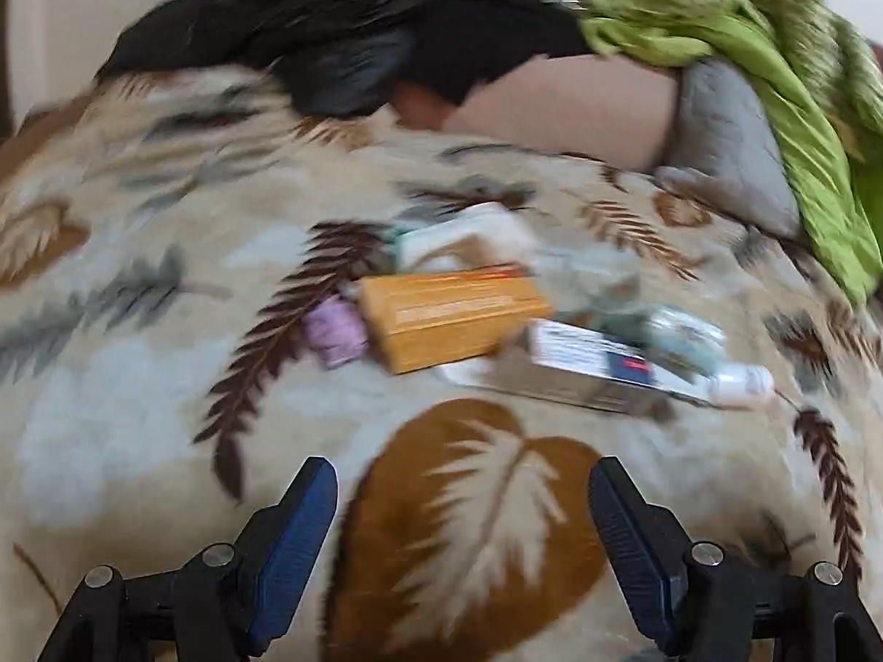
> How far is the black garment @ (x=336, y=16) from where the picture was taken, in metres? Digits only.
0.435
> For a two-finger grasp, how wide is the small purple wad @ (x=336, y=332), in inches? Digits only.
1.2
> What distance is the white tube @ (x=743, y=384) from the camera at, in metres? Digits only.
0.257
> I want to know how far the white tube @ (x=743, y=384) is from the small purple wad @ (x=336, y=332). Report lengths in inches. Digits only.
10.0
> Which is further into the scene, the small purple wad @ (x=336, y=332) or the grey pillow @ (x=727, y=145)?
grey pillow
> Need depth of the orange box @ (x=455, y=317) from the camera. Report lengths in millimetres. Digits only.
230
